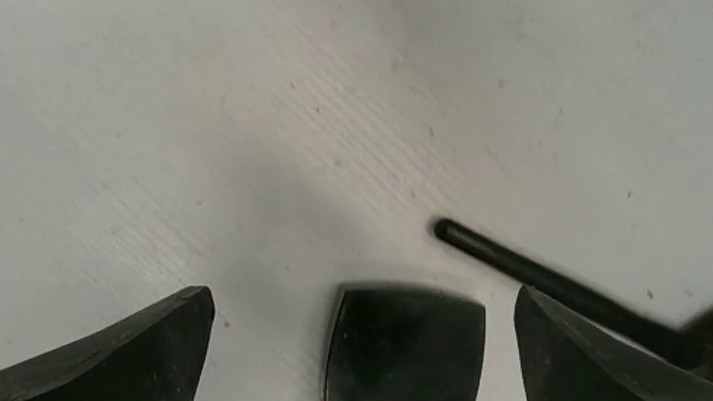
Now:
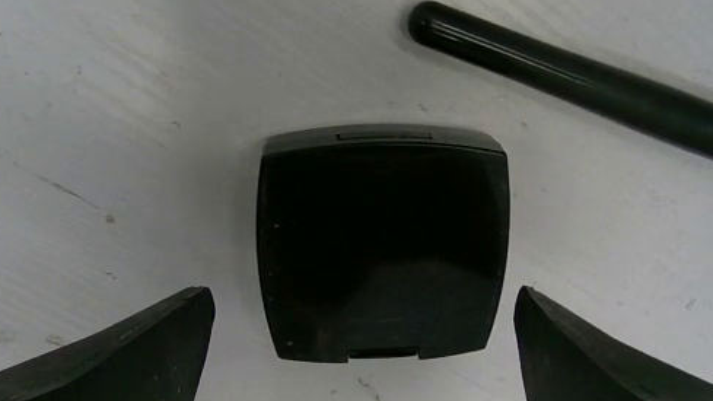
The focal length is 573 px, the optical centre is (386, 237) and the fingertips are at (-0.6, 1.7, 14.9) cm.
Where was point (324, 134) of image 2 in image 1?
[380, 285]
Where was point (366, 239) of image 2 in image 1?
[398, 349]
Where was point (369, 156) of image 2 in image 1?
[408, 299]
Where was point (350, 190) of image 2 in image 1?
[394, 318]
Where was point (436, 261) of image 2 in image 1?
[438, 368]
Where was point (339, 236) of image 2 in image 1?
[382, 346]
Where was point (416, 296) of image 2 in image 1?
[423, 393]
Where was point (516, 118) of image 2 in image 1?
[488, 290]
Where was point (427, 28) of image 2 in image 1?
[445, 232]
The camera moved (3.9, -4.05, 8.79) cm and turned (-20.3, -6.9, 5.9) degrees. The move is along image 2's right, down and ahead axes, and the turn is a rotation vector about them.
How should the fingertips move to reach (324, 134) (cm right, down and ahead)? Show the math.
Match in image 1: (380, 285)
Lens distortion: small
Without the rotation = (380, 285) rotated by (20.3, 6.9, -5.9) degrees = (445, 74)
Parallax in x = 445 - 324 = 121 px
Pixels from centre = 445 - 386 = 59 px
Depth = (focal length * move right - pixels from centre * move ahead) / parallax = (573 * 3.9 - 59 * 8.79) / 121 = (2234.7 - 518.61) / 121 = 1716.09 / 121 = 14.2 cm
Right of the camera = (x - centre x) * depth / focal length = (324 - 386) * 14.2 / 573 = -1.5 cm
Down from the camera = (y - centre y) * depth / focal length = (134 - 237) * 14.2 / 573 = -2.6 cm
Offset = (right, down, depth) - fingertips = (-1.5, -2.6, 14.2) - (-0.6, 1.7, 14.9) = (-0.9, -4.3, -0.7) cm
Between the fingers? no
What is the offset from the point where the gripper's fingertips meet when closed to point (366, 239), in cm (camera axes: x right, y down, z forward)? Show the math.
Match in image 1: (398, 349)
Lens distortion: small
Without the rotation = (398, 349) rotated by (20.3, 6.9, -5.9) degrees = (469, 138)
Parallax in x = 469 - 366 = 103 px
Pixels from centre = 469 - 386 = 83 px
Depth = (focal length * move right - pixels from centre * move ahead) / parallax = (573 * 3.9 - 83 * 8.79) / 103 = (2234.7 - 729.57) / 103 = 1505.13 / 103 = 14.6 cm
Right of the camera = (x - centre x) * depth / focal length = (366 - 386) * 14.6 / 573 = -0.5 cm
Down from the camera = (y - centre y) * depth / focal length = (239 - 237) * 14.6 / 573 = 0.1 cm
Offset = (right, down, depth) - fingertips = (-0.5, 0.1, 14.6) - (-0.6, 1.7, 14.9) = (0.1, -1.6, -0.3) cm
Between the fingers? maybe
